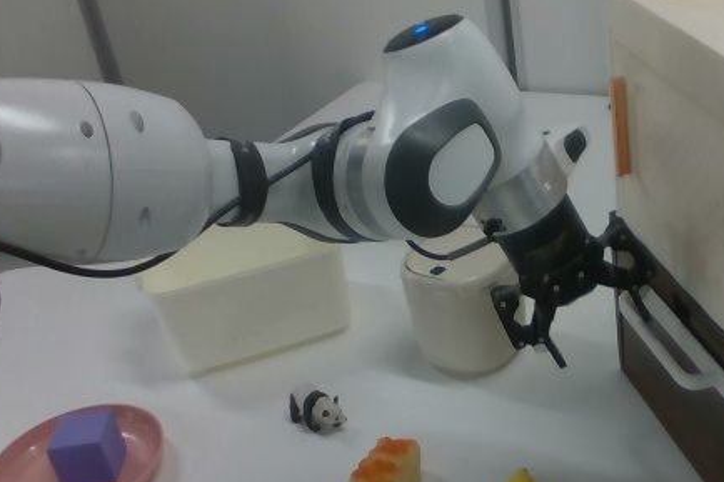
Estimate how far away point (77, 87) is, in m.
0.58
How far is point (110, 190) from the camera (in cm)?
56.8
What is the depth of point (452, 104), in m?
0.76
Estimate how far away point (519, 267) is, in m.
0.89
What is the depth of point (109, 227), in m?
0.58
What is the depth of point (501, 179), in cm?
82.0
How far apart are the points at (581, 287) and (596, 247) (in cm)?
4.1
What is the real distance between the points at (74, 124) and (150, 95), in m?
0.06
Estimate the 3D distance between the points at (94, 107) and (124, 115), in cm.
1.6
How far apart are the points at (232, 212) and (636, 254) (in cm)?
36.1
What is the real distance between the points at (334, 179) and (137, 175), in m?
0.22
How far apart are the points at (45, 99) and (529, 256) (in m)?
0.43
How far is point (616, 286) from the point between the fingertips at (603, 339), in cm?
6.9
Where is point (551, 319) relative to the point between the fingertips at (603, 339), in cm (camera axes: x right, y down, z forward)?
-5.2, -1.9, -4.2
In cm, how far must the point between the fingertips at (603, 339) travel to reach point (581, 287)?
7.2
